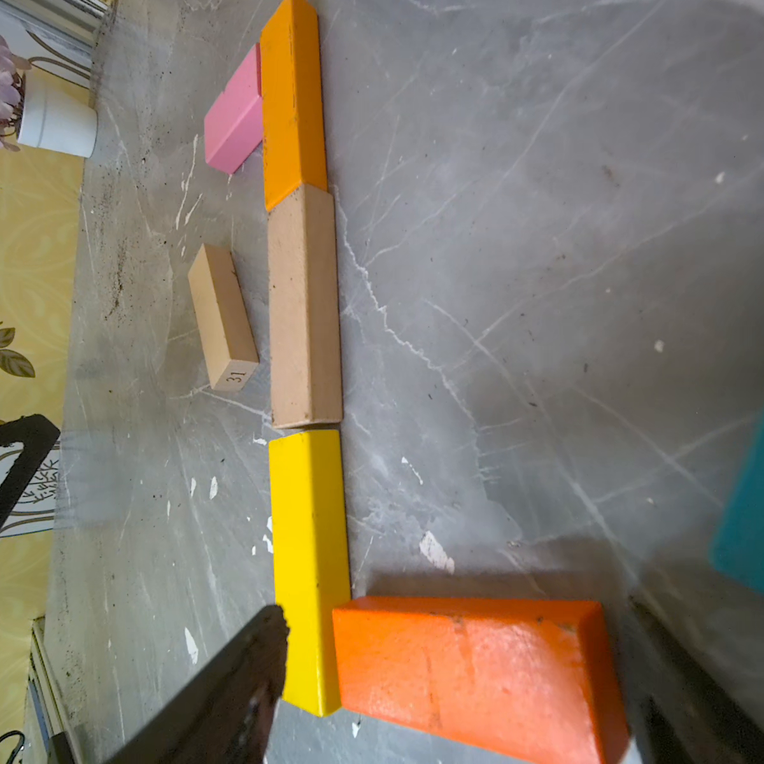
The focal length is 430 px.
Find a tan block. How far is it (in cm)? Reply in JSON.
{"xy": [305, 325], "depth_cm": 16.2}
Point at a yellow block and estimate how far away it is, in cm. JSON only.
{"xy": [305, 457], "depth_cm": 15.7}
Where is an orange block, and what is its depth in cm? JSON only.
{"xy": [496, 675], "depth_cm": 10.3}
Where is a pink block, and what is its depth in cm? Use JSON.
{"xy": [233, 120], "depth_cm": 21.9}
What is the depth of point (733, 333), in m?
0.089
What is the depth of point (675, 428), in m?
0.095
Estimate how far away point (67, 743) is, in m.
0.407
